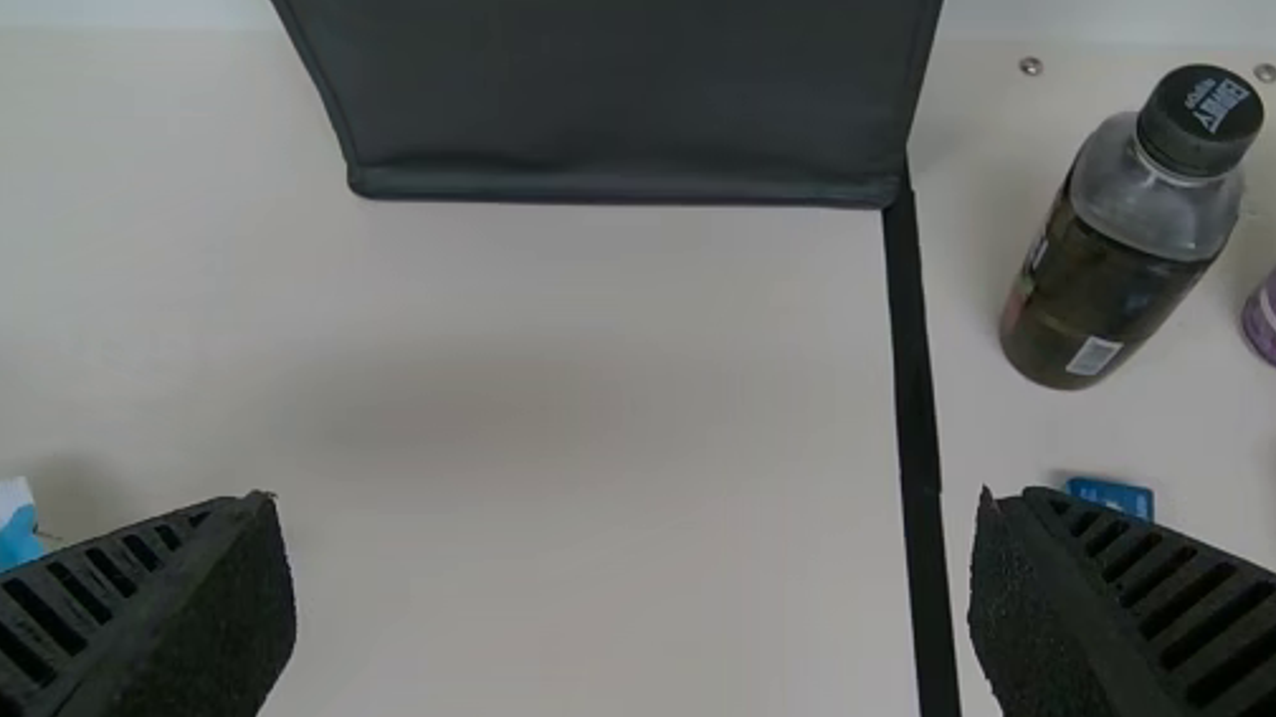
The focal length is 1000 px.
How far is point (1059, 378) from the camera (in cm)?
48.2
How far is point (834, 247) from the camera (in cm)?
53.2
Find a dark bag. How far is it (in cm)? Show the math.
Pixel: (525, 24)
Edges: (287, 26), (932, 26)
Size in the image = 932 − 287 = 645 px
Actual size ≈ 28.9 cm
Distance = focal length × actual size / size in the image = 1000 × 28.9 / 645 = 44.8 cm
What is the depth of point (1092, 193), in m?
0.394
